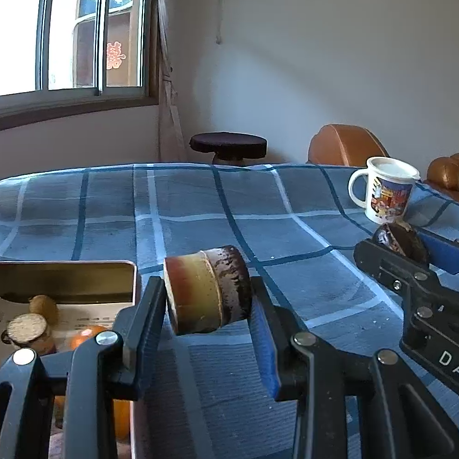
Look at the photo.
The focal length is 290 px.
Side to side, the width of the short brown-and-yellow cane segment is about 3.1 cm.
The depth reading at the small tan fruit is 19.7 cm.
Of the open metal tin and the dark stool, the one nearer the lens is the open metal tin.
